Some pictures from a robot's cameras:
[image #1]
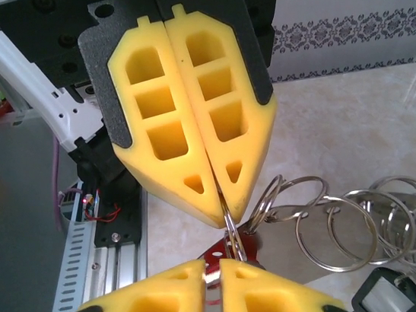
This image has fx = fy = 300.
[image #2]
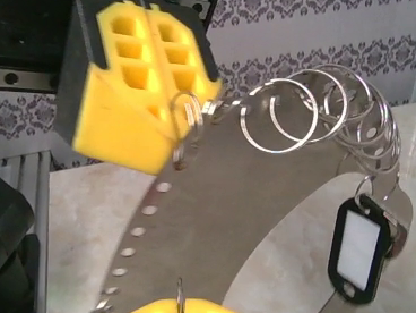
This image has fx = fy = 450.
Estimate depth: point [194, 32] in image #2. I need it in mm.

175 millimeters

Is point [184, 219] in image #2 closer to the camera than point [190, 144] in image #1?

No

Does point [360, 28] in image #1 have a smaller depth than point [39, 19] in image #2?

No

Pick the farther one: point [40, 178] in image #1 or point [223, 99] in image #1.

Point [40, 178] in image #1

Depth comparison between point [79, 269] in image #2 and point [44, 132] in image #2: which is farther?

Point [44, 132] in image #2

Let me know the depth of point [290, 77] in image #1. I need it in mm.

778 millimeters

